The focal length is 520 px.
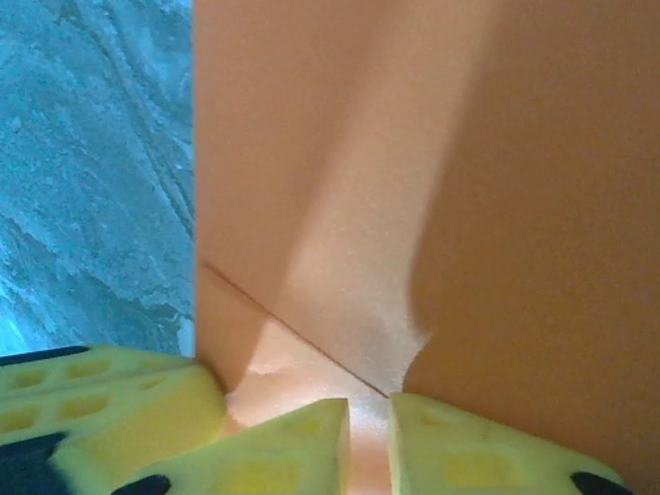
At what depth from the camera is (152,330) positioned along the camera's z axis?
161mm

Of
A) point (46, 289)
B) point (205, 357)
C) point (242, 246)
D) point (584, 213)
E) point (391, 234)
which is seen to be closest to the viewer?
point (584, 213)

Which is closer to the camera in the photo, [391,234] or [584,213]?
[584,213]

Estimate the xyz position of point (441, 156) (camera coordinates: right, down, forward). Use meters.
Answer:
(0.015, -0.012, 0.068)

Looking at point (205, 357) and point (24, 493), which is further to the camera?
point (205, 357)

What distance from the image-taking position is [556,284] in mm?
63

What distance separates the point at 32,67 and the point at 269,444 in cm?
13.7

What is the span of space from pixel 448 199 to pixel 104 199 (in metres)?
0.114

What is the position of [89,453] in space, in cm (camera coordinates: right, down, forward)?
(-4.6, 3.9, 10.2)

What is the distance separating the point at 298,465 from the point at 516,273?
0.126ft

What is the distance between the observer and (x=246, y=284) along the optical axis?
11.1 cm

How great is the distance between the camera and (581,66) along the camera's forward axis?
0.172 feet

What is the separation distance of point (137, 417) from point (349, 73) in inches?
3.26

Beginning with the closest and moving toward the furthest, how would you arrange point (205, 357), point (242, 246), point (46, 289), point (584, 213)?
point (584, 213), point (242, 246), point (205, 357), point (46, 289)

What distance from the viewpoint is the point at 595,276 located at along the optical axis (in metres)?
0.060

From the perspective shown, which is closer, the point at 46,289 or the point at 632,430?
the point at 632,430

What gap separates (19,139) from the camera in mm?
183

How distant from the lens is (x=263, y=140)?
9.2 centimetres

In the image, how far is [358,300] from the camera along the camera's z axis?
89 mm

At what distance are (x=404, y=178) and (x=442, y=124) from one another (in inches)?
0.41

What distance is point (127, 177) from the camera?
0.136 metres

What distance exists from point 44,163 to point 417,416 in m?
0.152

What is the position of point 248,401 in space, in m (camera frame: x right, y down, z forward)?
(-0.019, 0.037, 0.127)
